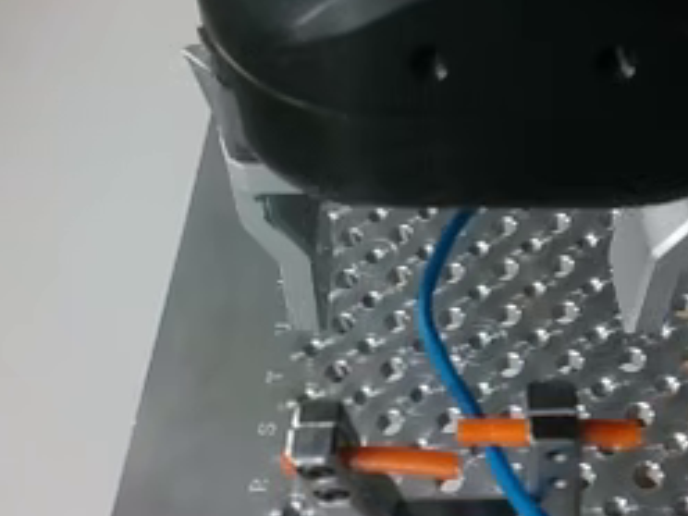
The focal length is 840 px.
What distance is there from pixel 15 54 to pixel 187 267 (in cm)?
21.6

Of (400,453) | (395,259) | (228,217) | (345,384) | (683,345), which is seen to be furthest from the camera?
(228,217)

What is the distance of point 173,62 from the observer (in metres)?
0.447

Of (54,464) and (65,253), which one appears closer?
(54,464)

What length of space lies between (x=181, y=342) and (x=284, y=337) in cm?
4.0

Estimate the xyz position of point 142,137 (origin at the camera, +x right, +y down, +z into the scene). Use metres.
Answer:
(-0.095, -0.057, 0.410)

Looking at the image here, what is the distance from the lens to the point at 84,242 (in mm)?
376

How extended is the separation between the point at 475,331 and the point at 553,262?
0.041m

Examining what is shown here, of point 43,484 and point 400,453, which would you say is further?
point 43,484

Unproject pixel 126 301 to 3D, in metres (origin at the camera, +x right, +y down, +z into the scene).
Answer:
(-0.089, 0.018, 0.353)

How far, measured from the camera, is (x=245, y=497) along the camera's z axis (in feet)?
0.924

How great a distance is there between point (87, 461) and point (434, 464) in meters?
0.246

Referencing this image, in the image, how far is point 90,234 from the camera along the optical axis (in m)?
0.378

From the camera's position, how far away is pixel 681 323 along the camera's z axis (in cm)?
28.0

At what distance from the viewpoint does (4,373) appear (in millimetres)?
345

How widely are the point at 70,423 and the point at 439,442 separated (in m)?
0.142

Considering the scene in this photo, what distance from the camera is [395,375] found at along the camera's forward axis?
0.968ft

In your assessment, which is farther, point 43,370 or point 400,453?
point 43,370

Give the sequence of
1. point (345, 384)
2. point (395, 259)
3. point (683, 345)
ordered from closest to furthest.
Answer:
point (683, 345)
point (345, 384)
point (395, 259)

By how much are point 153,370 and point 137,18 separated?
24.1 cm

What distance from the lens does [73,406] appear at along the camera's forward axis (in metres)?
0.329

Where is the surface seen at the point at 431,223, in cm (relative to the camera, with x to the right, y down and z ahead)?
(3.5, -1.4, 33.2)

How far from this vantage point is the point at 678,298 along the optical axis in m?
0.285
